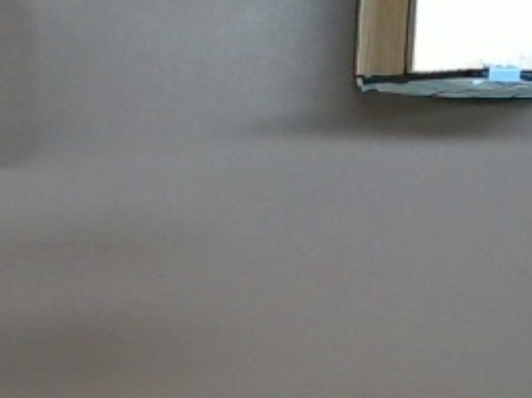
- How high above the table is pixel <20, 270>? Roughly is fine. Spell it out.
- zero centimetres
